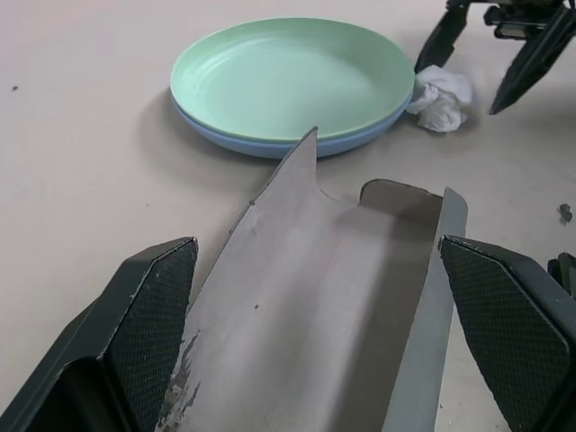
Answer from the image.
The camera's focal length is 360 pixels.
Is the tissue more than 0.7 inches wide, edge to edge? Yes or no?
Yes

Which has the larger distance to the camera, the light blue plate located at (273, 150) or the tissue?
The tissue

